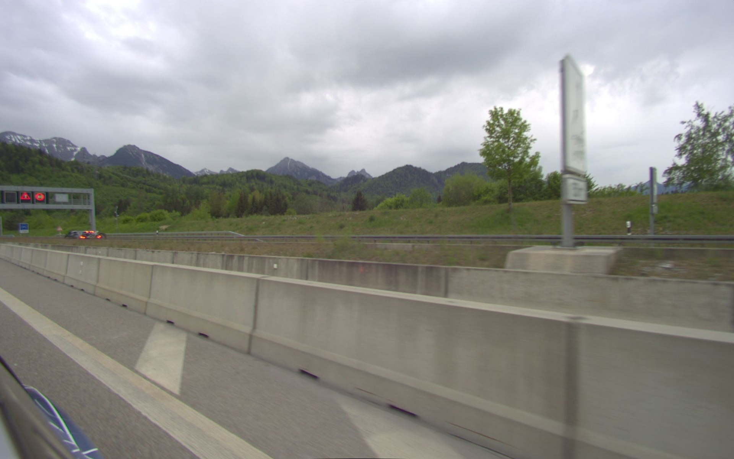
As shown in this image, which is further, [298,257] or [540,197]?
[540,197]

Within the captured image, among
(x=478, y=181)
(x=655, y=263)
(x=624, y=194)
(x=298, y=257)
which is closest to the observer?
(x=655, y=263)

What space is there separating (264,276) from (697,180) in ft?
96.0

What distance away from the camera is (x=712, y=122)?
76.0 ft

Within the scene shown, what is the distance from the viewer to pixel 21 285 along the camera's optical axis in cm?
1177

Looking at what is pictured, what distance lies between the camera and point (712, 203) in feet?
65.0

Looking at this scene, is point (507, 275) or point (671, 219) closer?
point (507, 275)

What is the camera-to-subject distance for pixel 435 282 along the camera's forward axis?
6.45 meters

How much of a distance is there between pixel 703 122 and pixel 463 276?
27619mm

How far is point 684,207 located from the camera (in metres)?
19.8

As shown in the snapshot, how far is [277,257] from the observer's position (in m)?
10.0

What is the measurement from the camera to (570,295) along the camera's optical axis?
5.10 meters

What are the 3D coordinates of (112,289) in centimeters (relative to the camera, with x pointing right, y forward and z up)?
(-551, 845, -132)

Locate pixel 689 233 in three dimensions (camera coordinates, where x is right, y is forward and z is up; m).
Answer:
(15.25, 17.73, -0.24)

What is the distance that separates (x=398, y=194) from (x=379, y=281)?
32.3 meters

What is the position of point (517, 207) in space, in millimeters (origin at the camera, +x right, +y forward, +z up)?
(11108, 27081, 1455)

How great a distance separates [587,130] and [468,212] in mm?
23262

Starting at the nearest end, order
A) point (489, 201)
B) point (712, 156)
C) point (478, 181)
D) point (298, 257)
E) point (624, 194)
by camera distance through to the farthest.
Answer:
point (298, 257), point (712, 156), point (624, 194), point (489, 201), point (478, 181)

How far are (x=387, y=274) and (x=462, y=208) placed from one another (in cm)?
2487

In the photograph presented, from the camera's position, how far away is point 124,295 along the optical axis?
25.4 feet

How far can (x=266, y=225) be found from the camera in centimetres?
4505

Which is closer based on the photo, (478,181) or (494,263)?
(494,263)

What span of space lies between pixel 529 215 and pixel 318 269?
20547 mm
